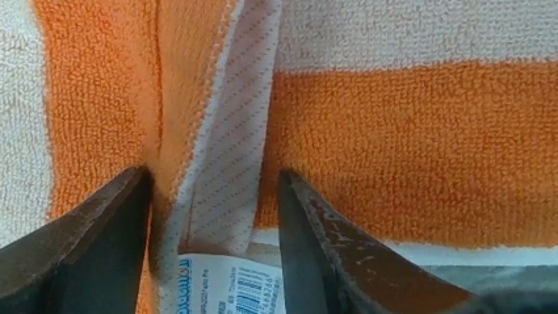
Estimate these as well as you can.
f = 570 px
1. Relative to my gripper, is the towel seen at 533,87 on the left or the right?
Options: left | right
right
